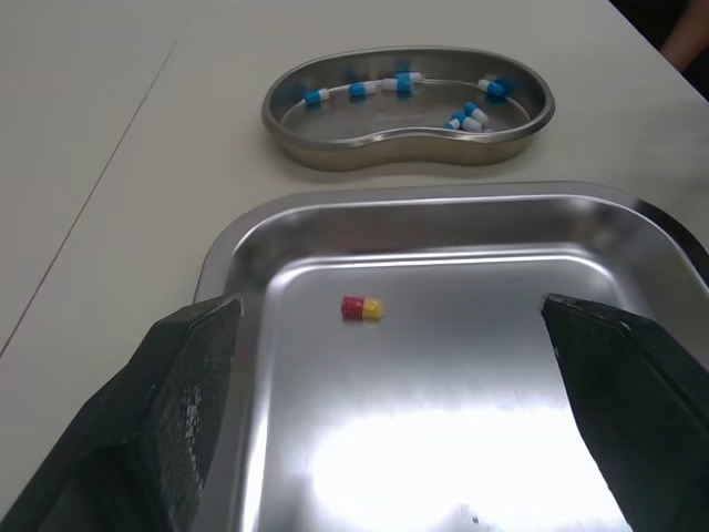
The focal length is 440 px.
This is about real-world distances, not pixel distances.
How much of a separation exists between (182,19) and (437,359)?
0.433m

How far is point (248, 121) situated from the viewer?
1.000 ft

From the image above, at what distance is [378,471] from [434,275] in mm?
93

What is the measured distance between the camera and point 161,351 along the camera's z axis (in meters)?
0.067

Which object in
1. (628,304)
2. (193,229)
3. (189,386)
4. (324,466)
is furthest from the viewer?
(193,229)

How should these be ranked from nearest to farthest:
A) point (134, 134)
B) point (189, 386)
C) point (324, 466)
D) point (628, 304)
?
point (189, 386) → point (324, 466) → point (628, 304) → point (134, 134)

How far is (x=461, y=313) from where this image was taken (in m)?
0.197

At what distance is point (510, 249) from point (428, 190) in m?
0.050

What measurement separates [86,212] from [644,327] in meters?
0.278

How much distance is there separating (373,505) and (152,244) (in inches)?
6.67

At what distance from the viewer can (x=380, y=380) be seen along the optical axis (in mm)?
179

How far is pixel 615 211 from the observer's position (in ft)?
0.664

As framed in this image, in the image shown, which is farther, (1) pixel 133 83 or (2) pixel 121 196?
(1) pixel 133 83

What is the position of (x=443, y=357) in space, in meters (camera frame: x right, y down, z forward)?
(0.036, 0.038, 0.184)

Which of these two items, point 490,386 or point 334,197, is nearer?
point 490,386

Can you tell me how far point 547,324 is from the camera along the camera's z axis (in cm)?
10.2

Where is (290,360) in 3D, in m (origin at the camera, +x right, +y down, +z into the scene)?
(-0.028, 0.040, 0.187)

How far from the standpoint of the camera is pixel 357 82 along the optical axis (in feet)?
1.043

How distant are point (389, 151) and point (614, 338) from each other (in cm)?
19.8

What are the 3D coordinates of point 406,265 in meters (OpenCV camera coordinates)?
(0.024, 0.000, 0.215)

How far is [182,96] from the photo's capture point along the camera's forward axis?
33.3 cm

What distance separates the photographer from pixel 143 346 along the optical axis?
6.9 cm

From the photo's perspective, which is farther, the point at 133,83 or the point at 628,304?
the point at 133,83
